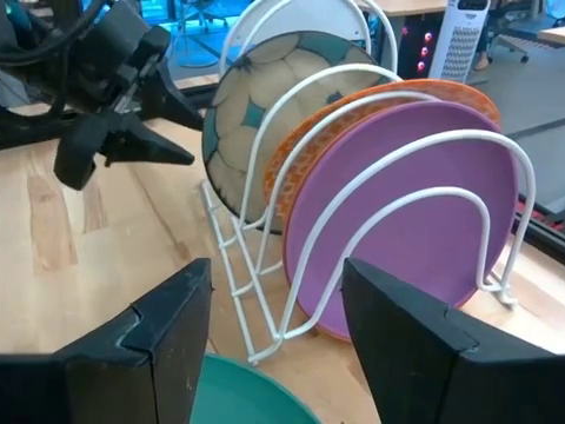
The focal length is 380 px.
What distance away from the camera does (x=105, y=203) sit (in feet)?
1.564

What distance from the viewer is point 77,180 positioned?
0.974ft

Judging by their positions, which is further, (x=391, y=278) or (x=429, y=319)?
(x=391, y=278)

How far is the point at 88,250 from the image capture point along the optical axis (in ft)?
1.329

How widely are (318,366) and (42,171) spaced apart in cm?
47.6

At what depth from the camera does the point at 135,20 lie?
0.306m

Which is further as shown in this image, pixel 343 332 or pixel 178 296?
pixel 343 332

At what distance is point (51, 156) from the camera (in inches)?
22.56

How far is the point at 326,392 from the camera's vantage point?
293 millimetres

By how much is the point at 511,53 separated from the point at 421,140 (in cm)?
479.7

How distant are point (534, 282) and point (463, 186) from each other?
0.176 meters

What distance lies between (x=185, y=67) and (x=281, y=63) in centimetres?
340.0

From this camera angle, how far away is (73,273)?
0.377m

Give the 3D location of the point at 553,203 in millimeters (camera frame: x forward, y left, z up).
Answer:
(1945, -1310, 43)

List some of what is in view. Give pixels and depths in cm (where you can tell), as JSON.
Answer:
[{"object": "purple plate", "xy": [414, 206], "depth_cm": 29.9}, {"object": "orange plate", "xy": [351, 124], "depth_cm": 27.2}, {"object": "speckled plate", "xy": [258, 112]}]

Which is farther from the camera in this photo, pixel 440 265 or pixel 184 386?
pixel 440 265

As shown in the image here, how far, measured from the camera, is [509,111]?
293.9 centimetres

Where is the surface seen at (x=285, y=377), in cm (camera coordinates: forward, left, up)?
(30.1, -0.2, -12.9)
